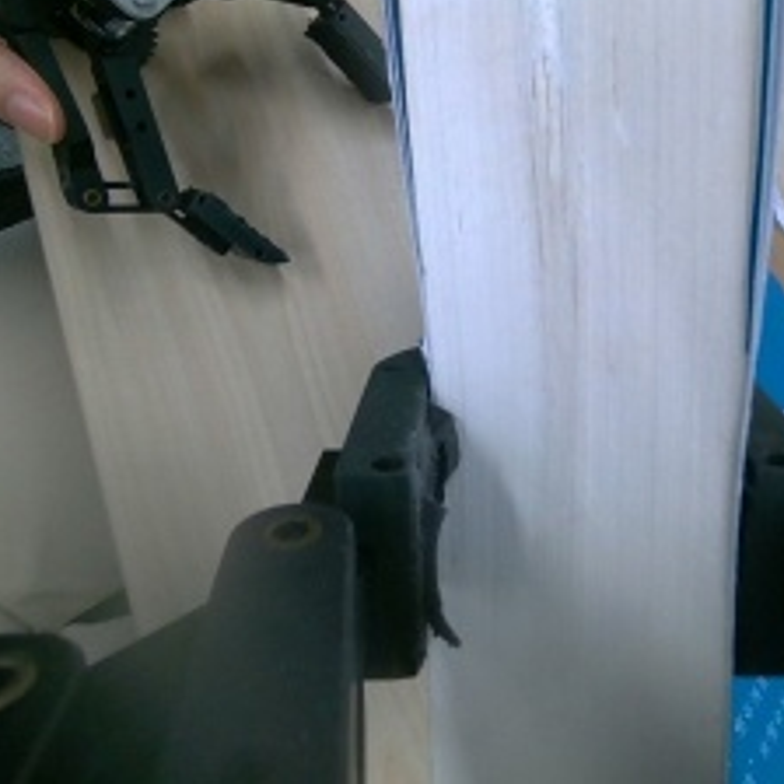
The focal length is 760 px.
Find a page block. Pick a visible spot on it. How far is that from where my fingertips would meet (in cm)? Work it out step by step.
Where the fingertips would meet: at (545, 421), depth ≈ 11.2 cm
Page block: at (586, 295), depth ≈ 8.0 cm
Forward = object depth − fingertip depth = 8.0 − 11.2 = -3.2 cm
Right of the fingertips ≈ 0.2 cm
Down from the fingertips ≈ -1.6 cm
Straight-line distance = √(forward² + right² + down²) = √((-3.2)² + 0.2² + (-1.6)²) = 3.6 cm
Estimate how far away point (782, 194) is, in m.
0.305
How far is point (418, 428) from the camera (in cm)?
8.4
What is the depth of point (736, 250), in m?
0.076
